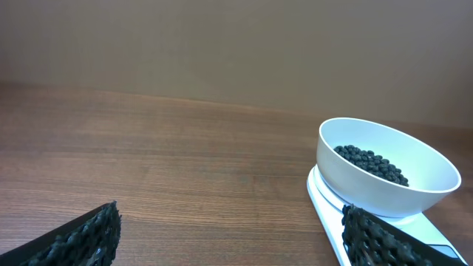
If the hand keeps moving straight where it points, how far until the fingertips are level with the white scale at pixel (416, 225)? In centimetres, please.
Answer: Approx. 15.6 cm
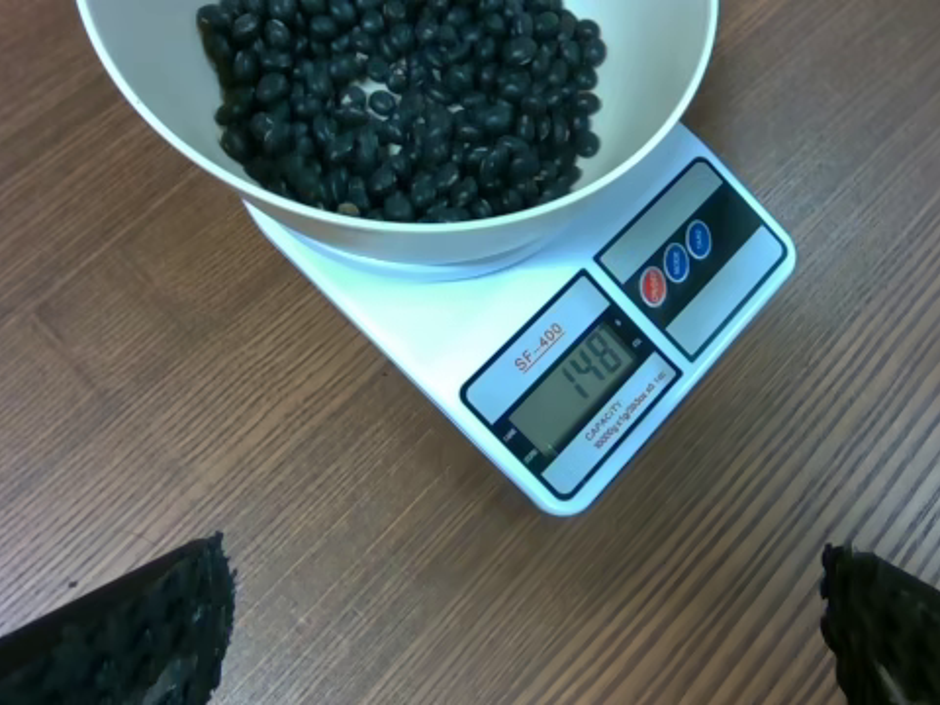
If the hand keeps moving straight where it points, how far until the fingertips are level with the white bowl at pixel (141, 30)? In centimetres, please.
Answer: Approx. 11.7 cm
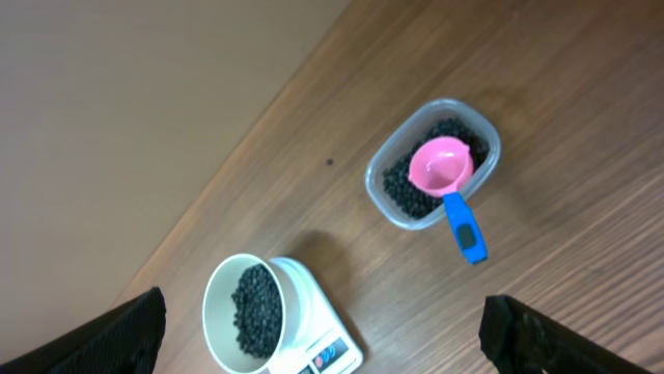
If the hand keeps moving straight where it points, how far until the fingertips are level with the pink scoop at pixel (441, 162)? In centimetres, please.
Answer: Approx. 33.5 cm
